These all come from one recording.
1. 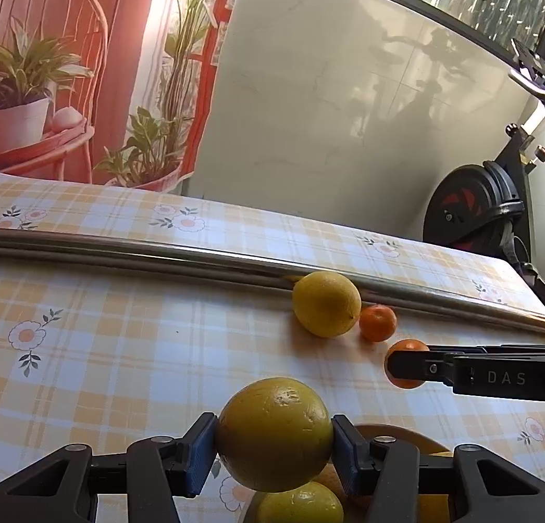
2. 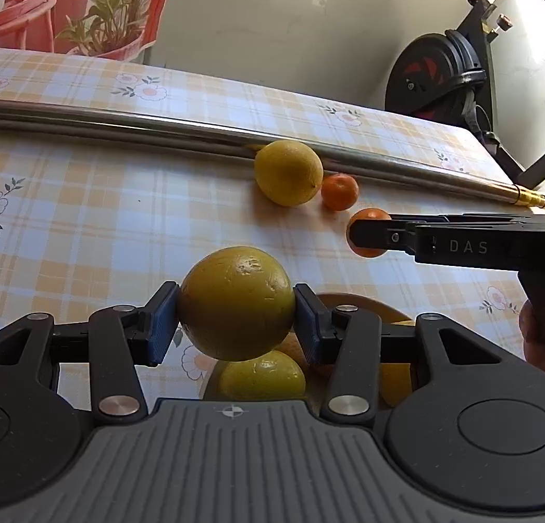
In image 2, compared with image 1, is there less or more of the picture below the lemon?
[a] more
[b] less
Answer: a
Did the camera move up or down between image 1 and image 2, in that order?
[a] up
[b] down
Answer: b
